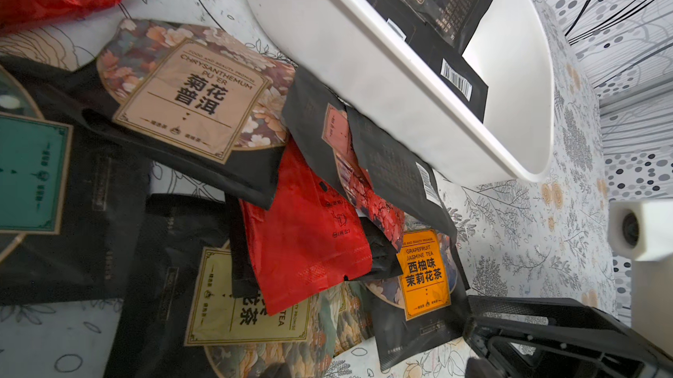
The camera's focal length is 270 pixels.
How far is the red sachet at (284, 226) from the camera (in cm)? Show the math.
Actual span ~ 4.6 cm
Endpoints: (248, 243), (345, 199)
Apparent span = sqrt((345 - 248)**2 + (243 - 199)**2) = 107 px
Distance = focal length * actual span / apparent span = 270 * 4.6 / 107 = 11.6 cm
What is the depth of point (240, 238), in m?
0.116
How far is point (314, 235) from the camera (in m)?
0.115
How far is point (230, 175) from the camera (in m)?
0.102
